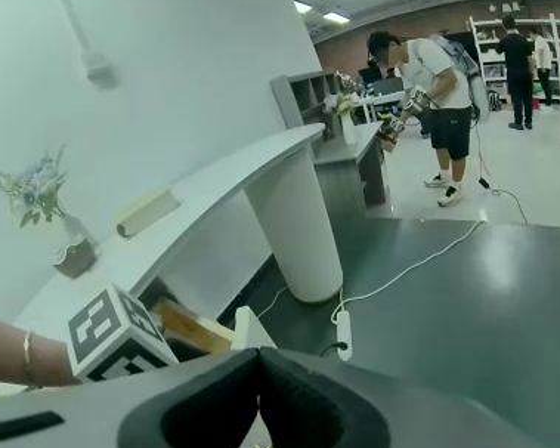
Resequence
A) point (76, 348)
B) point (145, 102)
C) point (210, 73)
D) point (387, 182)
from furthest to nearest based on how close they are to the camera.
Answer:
point (387, 182) > point (210, 73) > point (145, 102) > point (76, 348)

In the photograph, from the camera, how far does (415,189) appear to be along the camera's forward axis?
2.063m

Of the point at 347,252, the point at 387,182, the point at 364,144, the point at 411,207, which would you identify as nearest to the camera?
the point at 347,252

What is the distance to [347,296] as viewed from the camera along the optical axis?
100.6 centimetres

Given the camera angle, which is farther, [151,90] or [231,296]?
[231,296]

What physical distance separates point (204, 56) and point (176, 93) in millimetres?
303

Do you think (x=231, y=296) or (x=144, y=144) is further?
(x=231, y=296)

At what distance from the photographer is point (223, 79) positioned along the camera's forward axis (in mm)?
1070

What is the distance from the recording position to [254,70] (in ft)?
4.112

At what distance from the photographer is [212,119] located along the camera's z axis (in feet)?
3.366

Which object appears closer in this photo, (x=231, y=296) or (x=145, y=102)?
(x=145, y=102)

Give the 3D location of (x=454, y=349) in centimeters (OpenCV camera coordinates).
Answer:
(63.4, 43.1, 62.1)

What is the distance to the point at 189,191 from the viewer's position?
0.604m

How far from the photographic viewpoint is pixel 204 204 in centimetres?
42.8

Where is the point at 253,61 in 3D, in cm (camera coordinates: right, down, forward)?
(-14.8, -102.9, 124.1)

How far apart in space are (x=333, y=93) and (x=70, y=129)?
1.921 m

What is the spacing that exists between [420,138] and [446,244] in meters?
2.942

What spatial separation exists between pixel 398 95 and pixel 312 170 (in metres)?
3.556

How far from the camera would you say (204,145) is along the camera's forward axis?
39.32 inches

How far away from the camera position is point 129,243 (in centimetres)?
41.4

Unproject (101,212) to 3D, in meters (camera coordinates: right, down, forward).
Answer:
(-0.632, -0.052, 0.650)

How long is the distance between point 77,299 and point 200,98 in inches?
39.80

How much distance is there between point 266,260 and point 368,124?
5.244 feet
